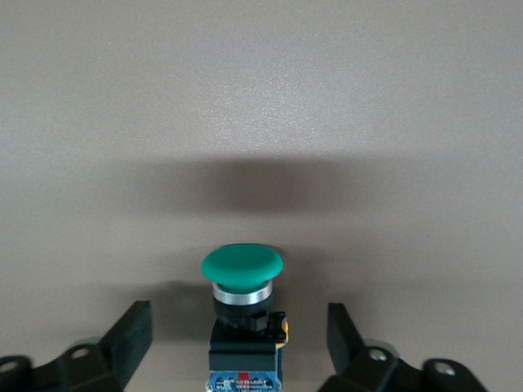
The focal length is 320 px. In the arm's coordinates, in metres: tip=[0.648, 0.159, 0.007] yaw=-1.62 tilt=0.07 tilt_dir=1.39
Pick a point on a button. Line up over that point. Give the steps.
Button: at (242, 314)
Going straight down, the gripper lands at: (242, 312)
Gap right in the image ~ 0.002 m
Gap up in the image ~ 0.008 m
Image right, in the arm's axes = (cos(yaw), sin(yaw)) = (cos(-1.62), sin(-1.62)) = (-0.049, -0.999)
Image up, in the arm's axes = (-sin(yaw), cos(yaw)) = (0.999, -0.049)
Move = gap right * image right + gap up * image up = 0.002 * (-0.049, -0.999) + 0.008 * (0.999, -0.049) = (0.008, -0.002) m
New position = tip + move = (0.648, 0.159) + (0.008, -0.002) = (0.656, 0.157) m
Distance to move = sqrt(0.008**2 + (-0.002)**2) = 0.008 m
Lined up to begin with (within 0.02 m)? 0.008 < 0.02, so yes
